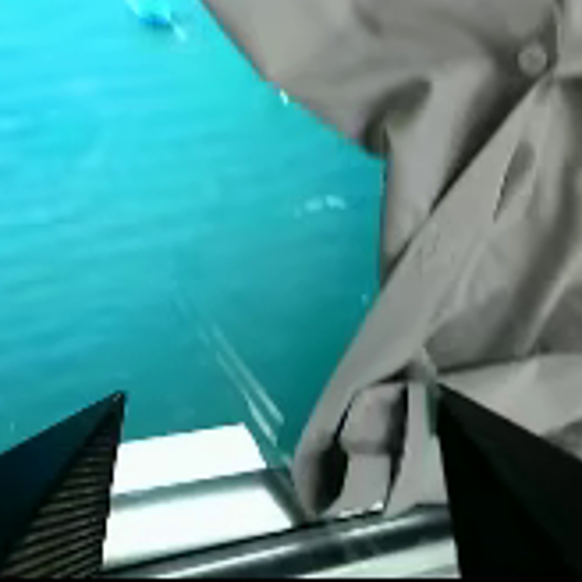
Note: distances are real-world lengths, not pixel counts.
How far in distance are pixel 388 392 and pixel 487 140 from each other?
4.23 inches

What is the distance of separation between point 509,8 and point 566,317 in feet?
0.44

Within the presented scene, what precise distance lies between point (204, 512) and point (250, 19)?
7.66 inches

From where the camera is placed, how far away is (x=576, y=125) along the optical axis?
0.35m

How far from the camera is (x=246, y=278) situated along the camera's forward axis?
32.1cm

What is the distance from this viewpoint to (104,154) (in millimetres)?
290

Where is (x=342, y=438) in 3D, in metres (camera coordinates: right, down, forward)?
(0.021, 0.060, 0.349)

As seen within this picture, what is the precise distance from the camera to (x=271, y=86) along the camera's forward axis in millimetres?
300

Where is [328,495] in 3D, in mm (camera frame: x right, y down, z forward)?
(16, 86, 358)

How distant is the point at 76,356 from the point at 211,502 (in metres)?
0.09

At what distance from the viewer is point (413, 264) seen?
336mm

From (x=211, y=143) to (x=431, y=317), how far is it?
11.7cm

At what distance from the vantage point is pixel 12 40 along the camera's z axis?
26.5cm

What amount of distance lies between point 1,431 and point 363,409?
5.56 inches

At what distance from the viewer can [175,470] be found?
1.109 ft

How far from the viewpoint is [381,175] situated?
0.33 metres

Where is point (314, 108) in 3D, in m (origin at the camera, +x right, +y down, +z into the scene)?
(0.008, -0.066, 0.309)

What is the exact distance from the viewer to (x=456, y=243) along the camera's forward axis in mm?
341
